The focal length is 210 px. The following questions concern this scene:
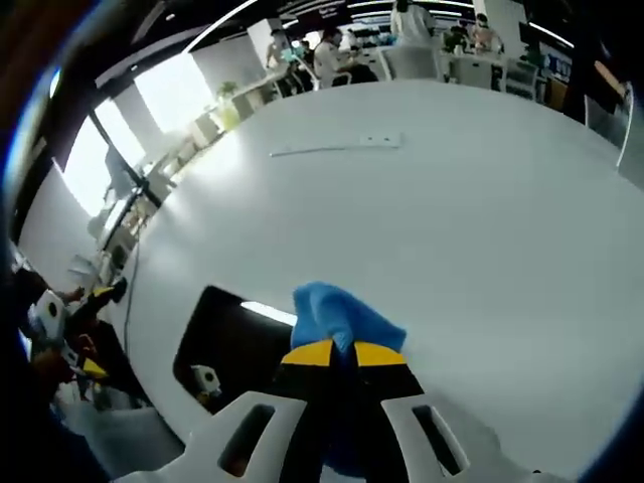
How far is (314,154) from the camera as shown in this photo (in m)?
0.41

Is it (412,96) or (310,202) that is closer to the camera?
(310,202)

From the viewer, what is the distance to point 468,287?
0.18 m

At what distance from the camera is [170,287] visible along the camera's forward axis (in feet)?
1.00

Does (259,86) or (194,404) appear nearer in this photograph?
(194,404)

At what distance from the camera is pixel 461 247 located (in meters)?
0.21

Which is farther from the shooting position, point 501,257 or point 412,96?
point 412,96

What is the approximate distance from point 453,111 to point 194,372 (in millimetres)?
750

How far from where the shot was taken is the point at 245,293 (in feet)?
0.83

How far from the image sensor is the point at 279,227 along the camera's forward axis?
305 mm

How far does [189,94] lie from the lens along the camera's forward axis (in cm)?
294.0

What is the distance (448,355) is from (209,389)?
265mm

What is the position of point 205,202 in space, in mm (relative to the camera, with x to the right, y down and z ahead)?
(-306, -105, 433)

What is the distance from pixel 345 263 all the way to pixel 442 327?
12.7 centimetres

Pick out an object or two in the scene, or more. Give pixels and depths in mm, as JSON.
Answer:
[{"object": "thin pale strip", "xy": [337, 148], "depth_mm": 396}]

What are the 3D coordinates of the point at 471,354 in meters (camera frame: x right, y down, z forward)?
(0.127, 0.100, 0.148)

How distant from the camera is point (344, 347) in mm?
103

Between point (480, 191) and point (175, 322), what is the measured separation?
507mm
